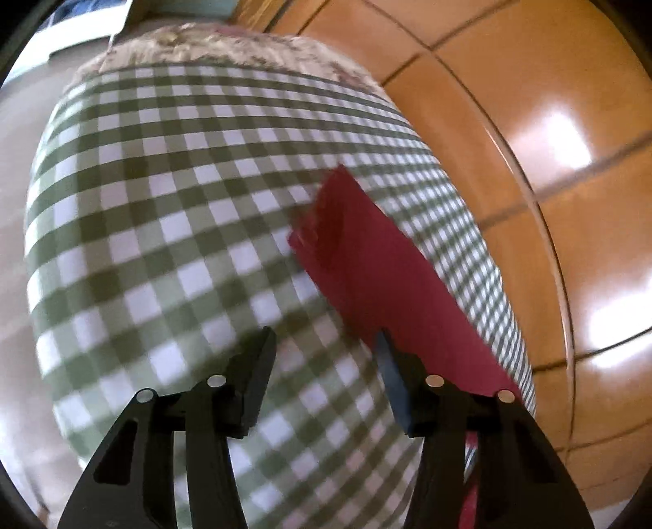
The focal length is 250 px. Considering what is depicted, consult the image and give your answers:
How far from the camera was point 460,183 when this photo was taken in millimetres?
434

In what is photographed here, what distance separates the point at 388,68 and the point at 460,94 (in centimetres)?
18.1

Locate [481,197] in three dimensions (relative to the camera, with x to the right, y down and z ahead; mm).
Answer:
(310, -150, 416)

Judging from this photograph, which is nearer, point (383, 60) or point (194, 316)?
point (194, 316)

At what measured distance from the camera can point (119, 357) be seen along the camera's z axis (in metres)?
0.080

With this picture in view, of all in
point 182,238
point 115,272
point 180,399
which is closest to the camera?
point 180,399

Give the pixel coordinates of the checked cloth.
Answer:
[162,227]

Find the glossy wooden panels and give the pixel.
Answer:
[571, 134]

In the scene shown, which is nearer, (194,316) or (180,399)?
(180,399)

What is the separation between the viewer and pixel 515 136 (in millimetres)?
322

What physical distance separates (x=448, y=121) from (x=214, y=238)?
1.647 feet

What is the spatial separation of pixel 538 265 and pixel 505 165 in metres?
0.209

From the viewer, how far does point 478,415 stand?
0.209ft

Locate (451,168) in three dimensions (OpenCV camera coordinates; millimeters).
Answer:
(255, -212, 436)

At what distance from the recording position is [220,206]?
0.453 ft

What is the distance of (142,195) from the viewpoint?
4.26 inches

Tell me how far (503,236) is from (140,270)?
54.9 cm

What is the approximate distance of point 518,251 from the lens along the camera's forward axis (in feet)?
1.294

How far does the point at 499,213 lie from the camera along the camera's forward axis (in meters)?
0.401
